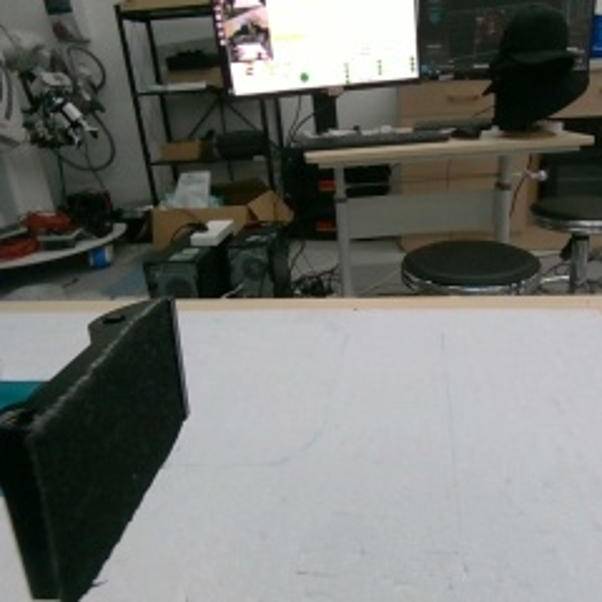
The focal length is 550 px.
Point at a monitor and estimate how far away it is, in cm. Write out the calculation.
Location: (299, 46)
Opposite edges: (219, 48), (417, 48)
Apparent size = 417 - 219 = 198 px
True size ≈ 60.8 cm
Distance = focal length * true size / apparent size = 550 * 60.8 / 198 = 168.9 cm
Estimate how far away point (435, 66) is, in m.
1.781
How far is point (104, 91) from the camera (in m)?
3.189
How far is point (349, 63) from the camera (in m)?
1.689
